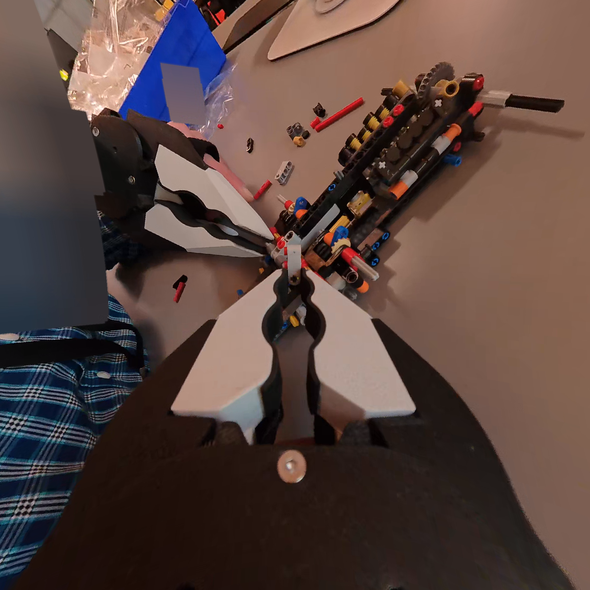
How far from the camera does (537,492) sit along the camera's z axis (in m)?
0.090

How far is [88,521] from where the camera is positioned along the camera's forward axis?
1.78 inches

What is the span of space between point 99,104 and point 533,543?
71.0 cm

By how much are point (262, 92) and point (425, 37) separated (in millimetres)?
230

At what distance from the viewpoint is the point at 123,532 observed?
0.041 meters

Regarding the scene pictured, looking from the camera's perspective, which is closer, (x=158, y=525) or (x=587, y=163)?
(x=158, y=525)

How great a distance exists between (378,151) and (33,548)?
30.3 centimetres

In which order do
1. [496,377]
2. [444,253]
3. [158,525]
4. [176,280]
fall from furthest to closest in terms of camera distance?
[176,280], [444,253], [496,377], [158,525]

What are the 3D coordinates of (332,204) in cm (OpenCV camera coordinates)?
(2.4, -5.8, 16.0)

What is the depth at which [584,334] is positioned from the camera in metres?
0.097

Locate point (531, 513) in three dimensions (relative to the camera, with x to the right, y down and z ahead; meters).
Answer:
(0.086, 0.079, 0.090)

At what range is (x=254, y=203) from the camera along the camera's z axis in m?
0.268

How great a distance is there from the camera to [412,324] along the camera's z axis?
0.135 meters

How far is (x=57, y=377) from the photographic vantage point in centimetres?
18.1

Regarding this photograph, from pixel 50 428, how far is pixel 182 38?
613 mm

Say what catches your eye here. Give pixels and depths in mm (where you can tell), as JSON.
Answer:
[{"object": "red axle", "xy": [340, 114], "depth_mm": 226}, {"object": "red pin", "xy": [178, 292], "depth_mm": 291}, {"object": "clear plastic bag", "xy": [108, 48]}, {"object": "small grey beam", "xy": [284, 172], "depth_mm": 244}]

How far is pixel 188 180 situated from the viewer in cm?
17.5

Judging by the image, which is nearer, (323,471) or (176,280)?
(323,471)
